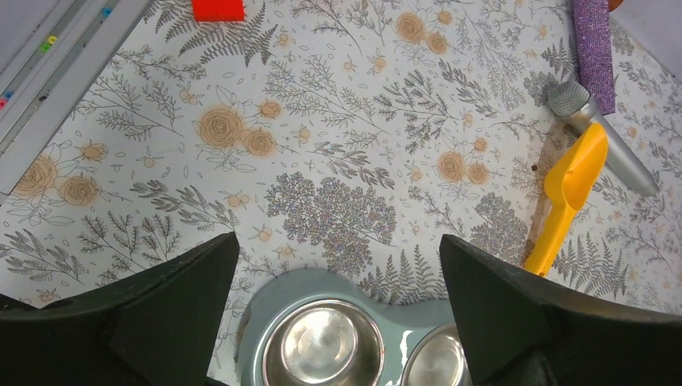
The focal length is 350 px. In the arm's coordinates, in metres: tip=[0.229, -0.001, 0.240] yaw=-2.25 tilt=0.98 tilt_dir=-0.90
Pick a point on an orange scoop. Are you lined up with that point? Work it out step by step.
Orange scoop: at (574, 173)
Going straight down, the gripper lands at: (273, 228)
Error right in the picture ≈ 0.377 m
Error up in the picture ≈ 0.069 m
Picture right, in the arm's axes = (cos(yaw), sin(yaw)) = (cos(-2.25), sin(-2.25)) = (-0.628, -0.778)
Picture up, in the arm's axes = (-sin(yaw), cos(yaw)) = (0.778, -0.628)
Move = error right · picture right + error up · picture up = 0.377 · (-0.628, -0.778) + 0.069 · (0.778, -0.628) = (-0.183, -0.337) m
New position = tip + move = (0.229, -0.001) + (-0.183, -0.337) = (0.046, -0.338) m
Length of the move = √((-0.183)² + (-0.337)²) = 0.383 m
Lined up (within 0.02 m)? 0.383 ≥ 0.02, so no
